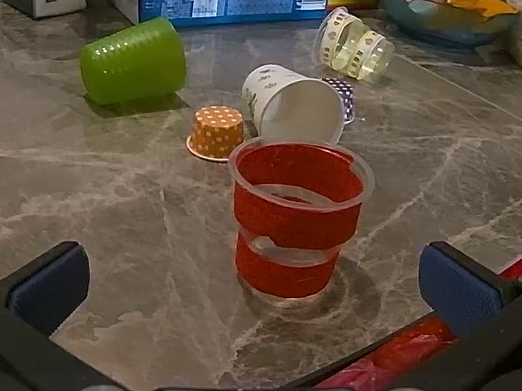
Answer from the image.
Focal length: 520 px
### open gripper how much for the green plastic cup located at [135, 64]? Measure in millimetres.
roughly 64 millimetres

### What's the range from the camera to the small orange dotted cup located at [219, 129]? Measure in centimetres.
roughly 39.5 centimetres

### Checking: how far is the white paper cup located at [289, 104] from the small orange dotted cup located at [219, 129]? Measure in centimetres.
roughly 5.6 centimetres

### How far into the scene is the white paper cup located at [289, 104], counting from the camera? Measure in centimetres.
roughly 38.5 centimetres

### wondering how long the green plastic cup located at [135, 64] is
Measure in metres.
roughly 0.094 metres

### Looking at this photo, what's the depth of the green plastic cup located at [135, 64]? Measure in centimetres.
roughly 44.8 centimetres

